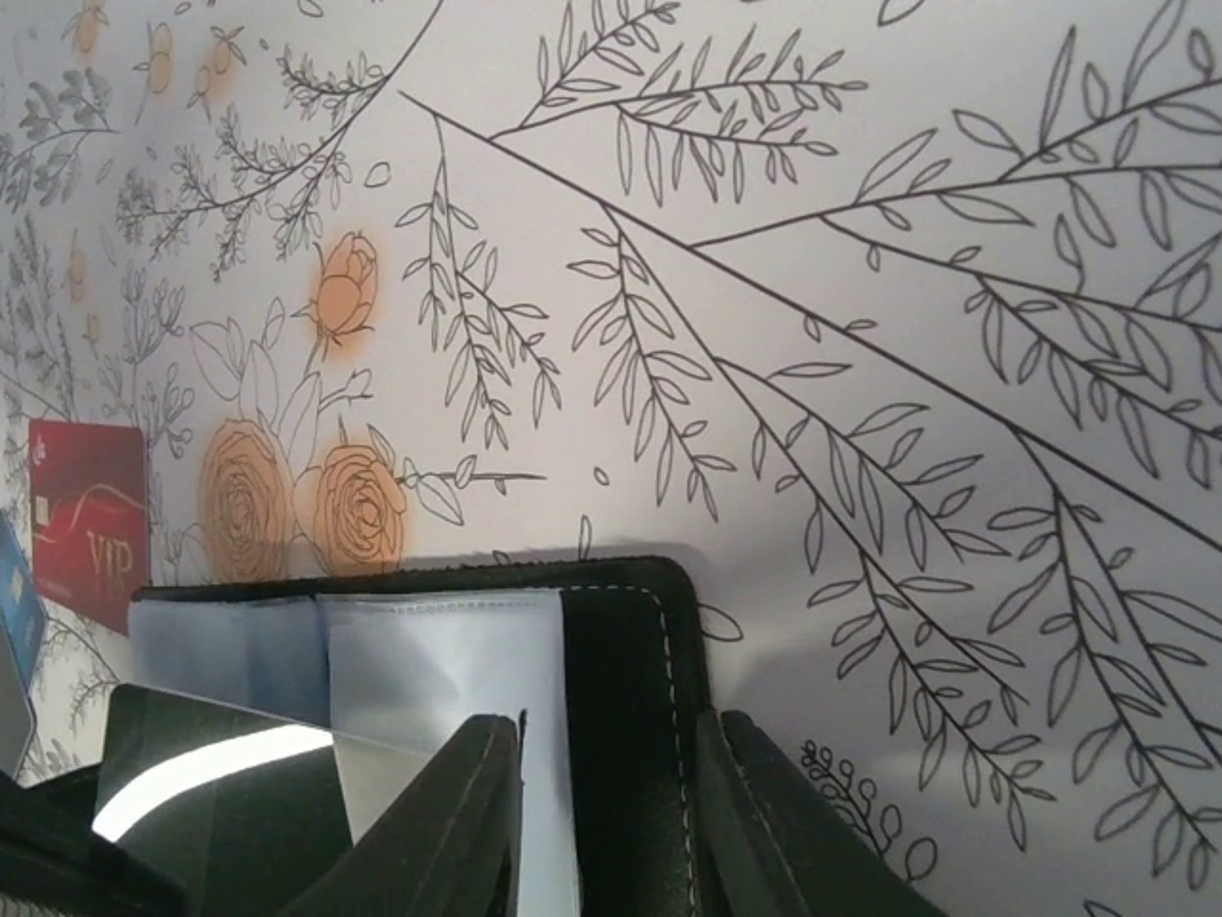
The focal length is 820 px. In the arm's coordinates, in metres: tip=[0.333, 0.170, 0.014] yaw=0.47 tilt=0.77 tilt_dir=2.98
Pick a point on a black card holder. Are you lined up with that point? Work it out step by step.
Black card holder: pixel (631, 612)
Spot straight below the gripper: (635, 749)
Error right in the picture ≈ -0.001 m
Error up in the picture ≈ 0.015 m
Picture right, in the arm's axes = (cos(yaw), sin(yaw)) = (cos(0.47), sin(0.47)) = (0.892, 0.453)
Picture up, in the arm's axes = (-sin(yaw), cos(yaw)) = (-0.453, 0.892)
Move = error right · picture right + error up · picture up = -0.001 · (0.892, 0.453) + 0.015 · (-0.453, 0.892) = (-0.008, 0.013) m
Target = tip + move = (0.333, 0.170) + (-0.008, 0.013) = (0.325, 0.183) m
Length of the move = √((-0.008)² + 0.013²) = 0.015 m
Lined up (within 0.02 m)? 0.015 < 0.02, so yes
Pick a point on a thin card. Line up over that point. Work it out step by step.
Thin card: pixel (90, 524)
Spot straight below the gripper: (635, 749)
Error right in the picture ≈ -0.190 m
Error up in the picture ≈ 0.017 m
Picture right, in the arm's axes = (cos(yaw), sin(yaw)) = (cos(0.47), sin(0.47)) = (0.892, 0.453)
Picture up, in the arm's axes = (-sin(yaw), cos(yaw)) = (-0.453, 0.892)
Move = error right · picture right + error up · picture up = -0.190 · (0.892, 0.453) + 0.017 · (-0.453, 0.892) = (-0.177, -0.071) m
Target = tip + move = (0.333, 0.170) + (-0.177, -0.071) = (0.156, 0.099) m
Length of the move = √((-0.177)² + (-0.071)²) = 0.191 m
Already lined up (within 0.02 m)? 0.191 ≥ 0.02, so no
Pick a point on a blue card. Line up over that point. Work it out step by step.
Blue card: pixel (23, 612)
Spot straight below the gripper: (635, 749)
Error right in the picture ≈ -0.251 m
Error up in the picture ≈ -0.014 m, after correcting for the viewing angle (in raw pixels, the point is above the landing spot)
Picture right, in the arm's axes = (cos(yaw), sin(yaw)) = (cos(0.47), sin(0.47)) = (0.892, 0.453)
Picture up, in the arm's axes = (-sin(yaw), cos(yaw)) = (-0.453, 0.892)
Move = error right · picture right + error up · picture up = -0.251 · (0.892, 0.453) + (-0.014) · (-0.453, 0.892) = (-0.218, -0.126) m
Target = tip + move = (0.333, 0.170) + (-0.218, -0.126) = (0.115, 0.044) m
Length of the move = √((-0.218)² + (-0.126)²) = 0.252 m
Already lined up (within 0.02 m)? 0.252 ≥ 0.02, so no
